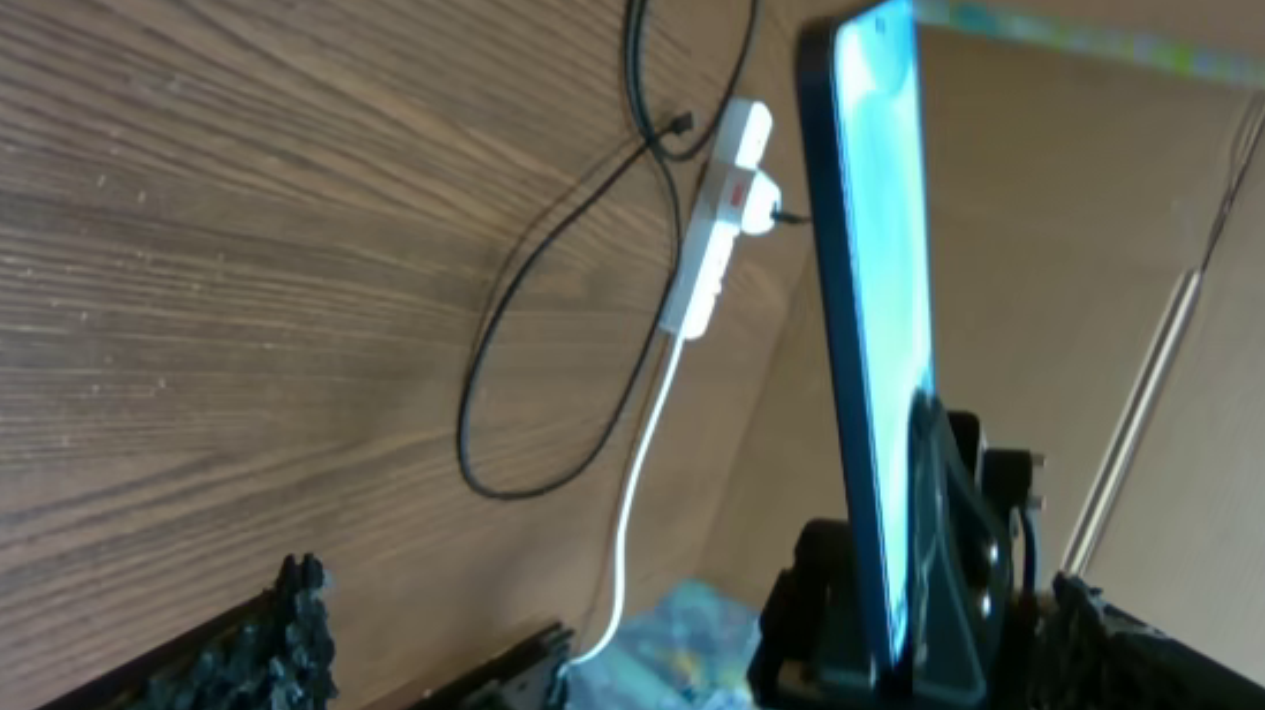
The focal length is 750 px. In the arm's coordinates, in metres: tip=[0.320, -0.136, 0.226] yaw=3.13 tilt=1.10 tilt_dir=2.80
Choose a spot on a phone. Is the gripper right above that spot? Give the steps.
Phone: pixel (858, 72)
Spot straight below the gripper: left of the image
Offset right in the image ≈ 0.095 m
Offset up in the image ≈ 0.035 m
Image right, in the arm's axes = (cos(yaw), sin(yaw)) = (cos(3.13), sin(3.13)) = (-1.000, 0.012)
Image up, in the arm's axes = (-sin(yaw), cos(yaw)) = (-0.012, -1.000)
Move = offset right * image right + offset up * image up = 0.095 * (-1.000, 0.012) + 0.035 * (-0.012, -1.000) = (-0.095, -0.034) m
Target = tip + move = (0.320, -0.136) + (-0.095, -0.034) = (0.225, -0.170) m
Length of the move = sqrt((-0.095)^2 + (-0.034)^2) = 0.101 m
Lined up (within 0.02 m)? 0.101 >= 0.02, so no
